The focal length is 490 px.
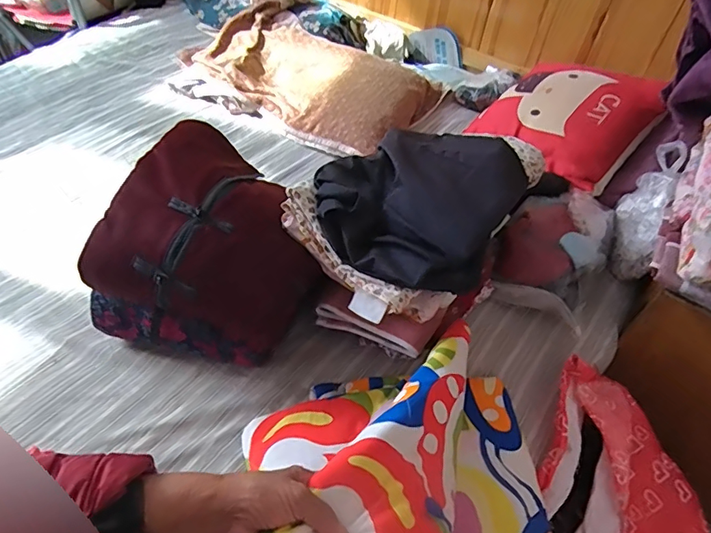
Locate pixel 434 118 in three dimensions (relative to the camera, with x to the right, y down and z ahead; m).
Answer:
(0.191, -0.357, 1.171)

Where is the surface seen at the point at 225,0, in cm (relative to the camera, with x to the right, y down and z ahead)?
(-37.8, -77.0, 140.8)

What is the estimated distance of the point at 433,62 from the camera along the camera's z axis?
4.503 ft

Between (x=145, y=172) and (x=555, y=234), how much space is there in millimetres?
630

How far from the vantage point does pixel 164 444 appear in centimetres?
65.6

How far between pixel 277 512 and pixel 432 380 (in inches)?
8.91

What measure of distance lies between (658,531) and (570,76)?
850 mm

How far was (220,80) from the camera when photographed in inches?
46.34

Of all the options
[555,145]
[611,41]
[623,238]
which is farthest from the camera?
[611,41]

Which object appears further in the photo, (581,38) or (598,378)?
(581,38)

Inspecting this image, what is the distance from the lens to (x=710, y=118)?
69.7cm

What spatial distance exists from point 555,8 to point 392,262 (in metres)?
0.907

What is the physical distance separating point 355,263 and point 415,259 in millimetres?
79

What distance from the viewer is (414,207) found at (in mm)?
655

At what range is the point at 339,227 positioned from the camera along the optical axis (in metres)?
0.625

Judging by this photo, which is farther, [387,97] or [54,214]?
[387,97]

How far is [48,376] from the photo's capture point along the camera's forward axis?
0.718m

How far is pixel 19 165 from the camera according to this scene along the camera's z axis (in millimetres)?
1009

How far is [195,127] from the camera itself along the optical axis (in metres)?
0.769

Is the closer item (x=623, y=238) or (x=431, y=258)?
(x=431, y=258)

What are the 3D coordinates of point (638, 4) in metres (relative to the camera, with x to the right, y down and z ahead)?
(0.597, -0.554, 1.025)

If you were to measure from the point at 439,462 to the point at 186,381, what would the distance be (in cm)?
39.8

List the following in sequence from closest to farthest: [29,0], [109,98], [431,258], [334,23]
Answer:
[431,258], [109,98], [334,23], [29,0]
